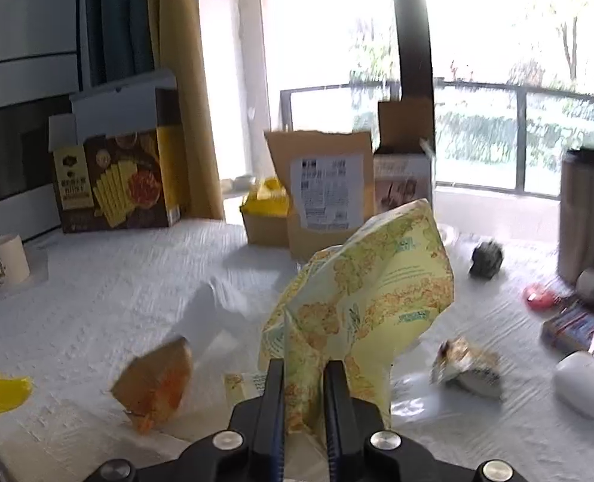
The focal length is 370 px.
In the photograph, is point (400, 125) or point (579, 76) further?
point (579, 76)

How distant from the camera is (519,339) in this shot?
28.3 centimetres

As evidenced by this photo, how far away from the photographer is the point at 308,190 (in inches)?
19.04

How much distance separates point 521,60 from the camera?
1655 millimetres

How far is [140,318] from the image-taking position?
39.8 centimetres

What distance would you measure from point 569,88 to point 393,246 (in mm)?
2282

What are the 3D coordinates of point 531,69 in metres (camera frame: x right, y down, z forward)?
(1.344, -1.035, 1.642)

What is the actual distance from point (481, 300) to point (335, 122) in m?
2.167

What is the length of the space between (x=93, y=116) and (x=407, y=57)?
2.439 ft

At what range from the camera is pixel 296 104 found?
2439 mm

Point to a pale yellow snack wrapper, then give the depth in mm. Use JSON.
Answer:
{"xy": [369, 292], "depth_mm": 126}

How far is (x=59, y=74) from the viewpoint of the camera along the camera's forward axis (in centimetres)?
80.7

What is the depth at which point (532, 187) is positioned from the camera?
6.003ft

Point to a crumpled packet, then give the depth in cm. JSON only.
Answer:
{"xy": [468, 372], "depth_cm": 22.4}

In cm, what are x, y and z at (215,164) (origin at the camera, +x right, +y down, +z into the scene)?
(-18.3, -17.4, 80.2)

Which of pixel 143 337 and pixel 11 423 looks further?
pixel 143 337

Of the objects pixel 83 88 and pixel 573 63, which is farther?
pixel 573 63

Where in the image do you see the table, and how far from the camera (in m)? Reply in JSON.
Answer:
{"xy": [72, 316], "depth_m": 0.410}

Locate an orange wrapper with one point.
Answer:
[158,387]

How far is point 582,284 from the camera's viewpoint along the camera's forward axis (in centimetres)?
31.8

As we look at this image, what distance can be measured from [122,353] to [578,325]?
0.444 metres
